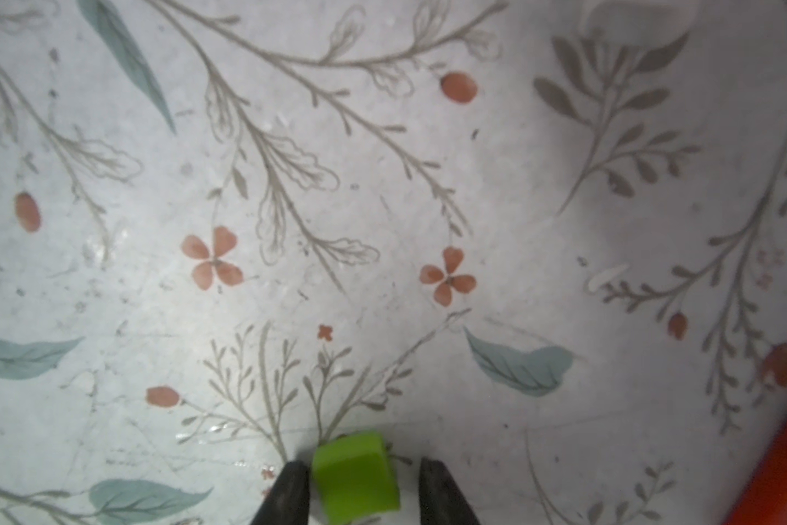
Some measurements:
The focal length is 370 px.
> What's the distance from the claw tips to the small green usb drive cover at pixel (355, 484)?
Approx. 0.008 metres
